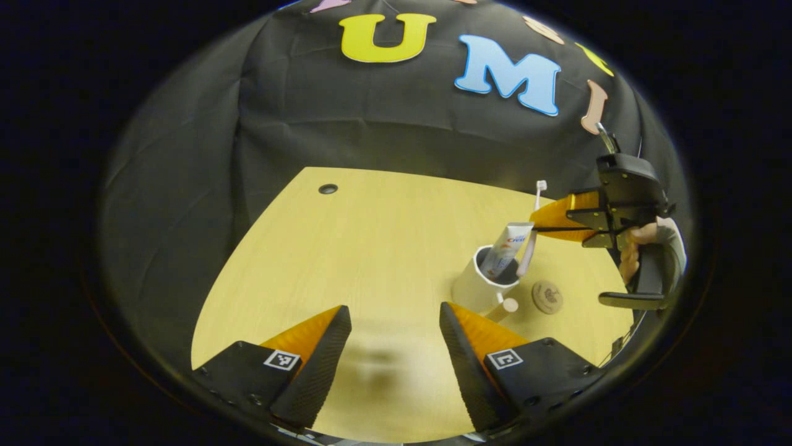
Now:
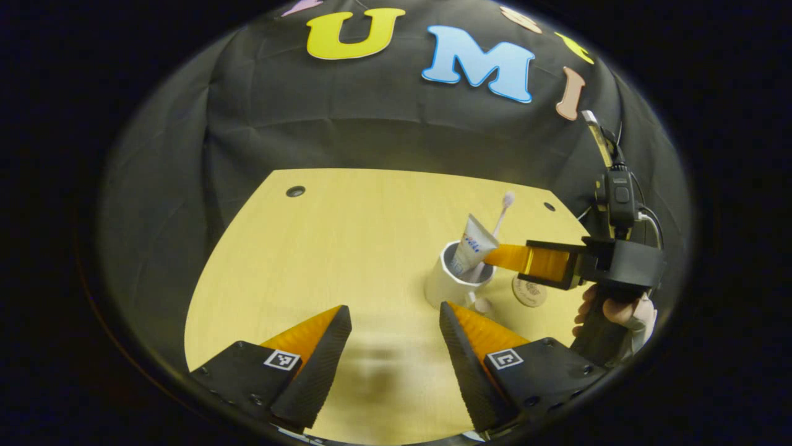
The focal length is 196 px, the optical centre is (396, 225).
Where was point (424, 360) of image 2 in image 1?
[444, 360]
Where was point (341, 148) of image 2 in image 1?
[374, 150]
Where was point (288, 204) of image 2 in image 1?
[320, 201]
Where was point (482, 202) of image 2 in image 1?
[509, 212]
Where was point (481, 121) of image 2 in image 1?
[511, 132]
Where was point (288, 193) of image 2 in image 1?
[320, 190]
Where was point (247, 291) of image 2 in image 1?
[273, 282]
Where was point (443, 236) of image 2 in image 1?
[472, 241]
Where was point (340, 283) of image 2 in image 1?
[367, 283]
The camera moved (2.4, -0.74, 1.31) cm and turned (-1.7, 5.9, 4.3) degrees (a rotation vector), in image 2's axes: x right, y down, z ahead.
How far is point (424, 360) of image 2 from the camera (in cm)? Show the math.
In image 1: (444, 360)
Lens distortion: too large to triangulate
Depth ~ 21.9 cm
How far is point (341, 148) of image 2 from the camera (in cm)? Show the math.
In image 1: (374, 150)
Lens distortion: too large to triangulate
Depth ~ 66.1 cm
